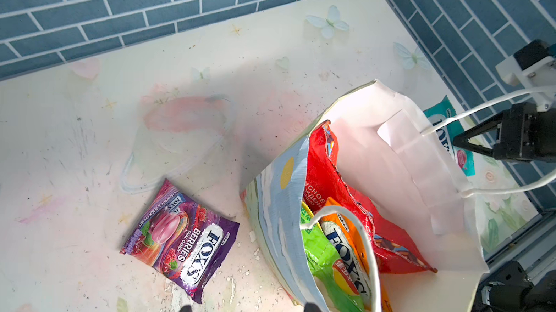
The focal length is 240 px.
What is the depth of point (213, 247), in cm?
40.6
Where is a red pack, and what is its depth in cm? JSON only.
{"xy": [399, 257], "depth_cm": 26.1}
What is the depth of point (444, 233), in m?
0.244
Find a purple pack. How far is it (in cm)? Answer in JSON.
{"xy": [182, 239], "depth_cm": 39.1}
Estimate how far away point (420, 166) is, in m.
0.261
